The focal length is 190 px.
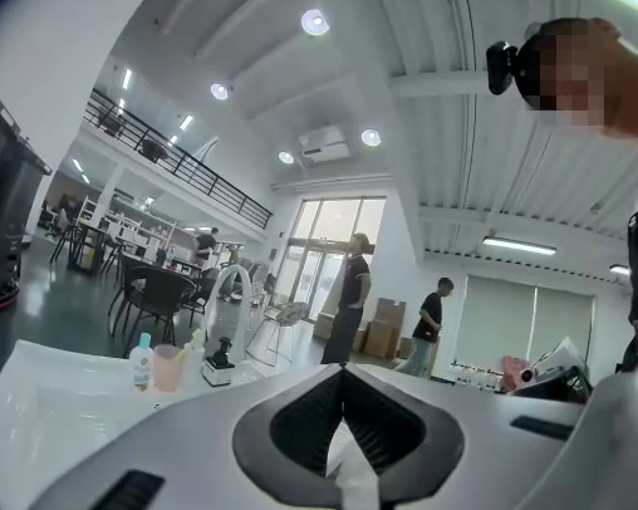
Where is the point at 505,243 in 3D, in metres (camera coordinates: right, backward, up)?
(2.682, -2.003, 0.225)

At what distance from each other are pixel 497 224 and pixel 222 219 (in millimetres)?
6473

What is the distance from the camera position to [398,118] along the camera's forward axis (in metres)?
1.361

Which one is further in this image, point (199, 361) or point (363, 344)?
point (363, 344)

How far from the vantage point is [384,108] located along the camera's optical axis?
50.36 inches

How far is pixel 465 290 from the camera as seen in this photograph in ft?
11.215

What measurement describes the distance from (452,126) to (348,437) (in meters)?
2.210

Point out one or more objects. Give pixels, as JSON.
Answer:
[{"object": "cup", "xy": [168, 368]}]

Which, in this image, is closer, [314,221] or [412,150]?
[412,150]

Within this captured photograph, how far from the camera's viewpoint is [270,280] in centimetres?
558.0

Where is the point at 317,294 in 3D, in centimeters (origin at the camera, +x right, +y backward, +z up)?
(-6.2, -526.2, -111.7)

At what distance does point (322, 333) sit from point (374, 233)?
2.982m

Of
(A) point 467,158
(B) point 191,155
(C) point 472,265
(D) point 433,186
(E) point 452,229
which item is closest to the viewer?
(A) point 467,158

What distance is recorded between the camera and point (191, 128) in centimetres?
425.8

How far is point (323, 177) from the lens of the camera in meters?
5.663

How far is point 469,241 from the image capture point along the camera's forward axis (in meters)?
2.991

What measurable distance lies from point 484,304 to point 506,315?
600mm

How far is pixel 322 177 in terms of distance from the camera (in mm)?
5693
